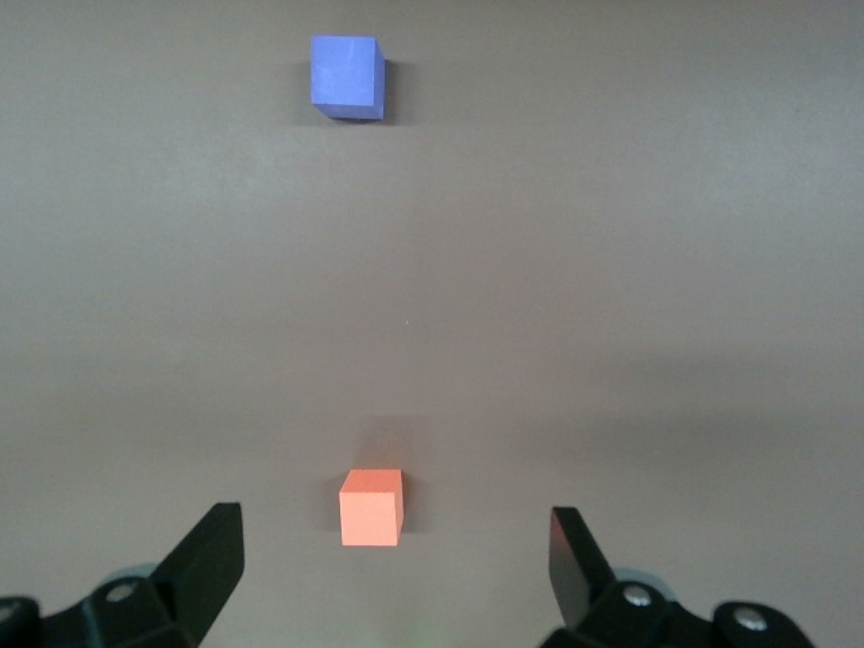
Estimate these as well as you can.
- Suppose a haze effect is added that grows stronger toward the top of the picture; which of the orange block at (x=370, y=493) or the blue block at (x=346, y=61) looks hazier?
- the blue block
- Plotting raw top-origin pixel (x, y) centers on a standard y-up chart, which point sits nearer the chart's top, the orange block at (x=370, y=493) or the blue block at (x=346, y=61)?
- the orange block
